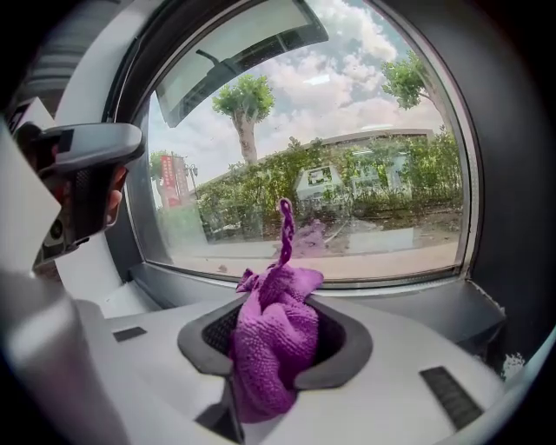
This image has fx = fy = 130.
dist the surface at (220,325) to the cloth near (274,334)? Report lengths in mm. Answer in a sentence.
The direct distance between the surface at (220,325) and the cloth near (274,334) works out to 31 mm.
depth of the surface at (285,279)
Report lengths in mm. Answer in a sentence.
Seen from the camera, the surface at (285,279) lies at a depth of 91 mm.
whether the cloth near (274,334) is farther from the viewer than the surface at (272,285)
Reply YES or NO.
NO
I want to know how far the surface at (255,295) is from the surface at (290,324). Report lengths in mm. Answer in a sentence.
The distance separating the surface at (255,295) and the surface at (290,324) is roughly 31 mm.
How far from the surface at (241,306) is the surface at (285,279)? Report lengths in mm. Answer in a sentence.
As the crow flies, the surface at (285,279) to the surface at (241,306) is 36 mm.
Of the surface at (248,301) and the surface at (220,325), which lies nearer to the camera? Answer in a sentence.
Out of the surface at (248,301) and the surface at (220,325), closest to the camera is the surface at (220,325).
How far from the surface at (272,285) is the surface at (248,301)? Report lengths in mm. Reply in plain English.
Straight-line distance, the surface at (248,301) to the surface at (272,285): 20 mm.
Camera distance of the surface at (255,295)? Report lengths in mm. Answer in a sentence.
The surface at (255,295) appears at a camera distance of 87 mm.
